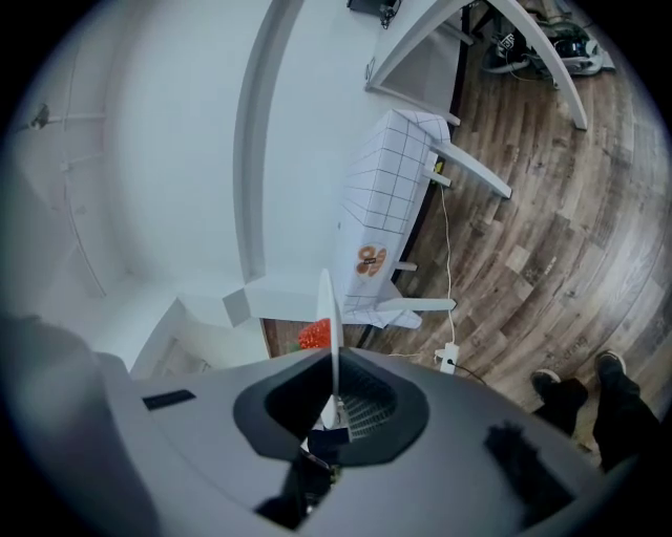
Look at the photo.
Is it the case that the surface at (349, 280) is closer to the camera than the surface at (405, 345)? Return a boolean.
true
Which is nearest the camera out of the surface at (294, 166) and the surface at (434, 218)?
The surface at (294, 166) is the nearer one.
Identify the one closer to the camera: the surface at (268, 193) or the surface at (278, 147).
The surface at (278, 147), I think.
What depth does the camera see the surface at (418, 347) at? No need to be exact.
It's 42 in away.
